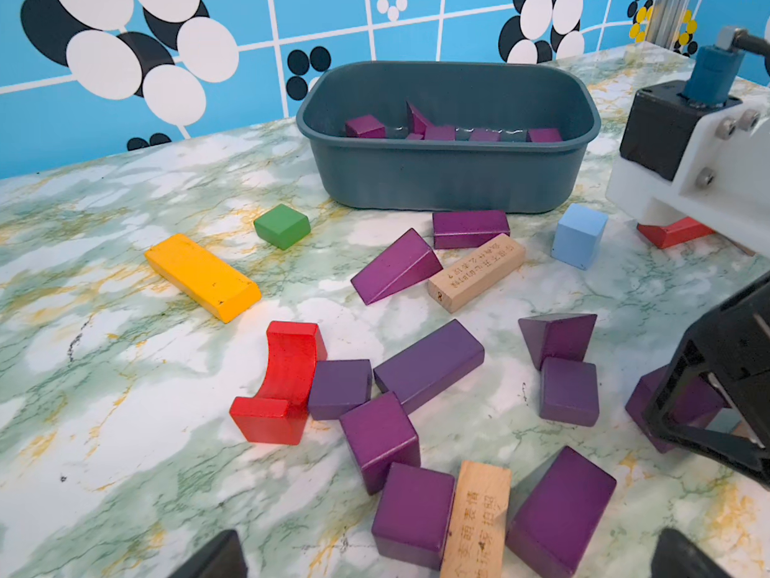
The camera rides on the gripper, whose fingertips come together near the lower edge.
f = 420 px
sideways move to the tan bar at (470,565) ... right 0.013 meters
the tan bar at (470,565) approach depth from the gripper tips ... 0.049 meters
the tan bar at (470,565) vertical offset from gripper line, tool frame ... down 0.079 meters
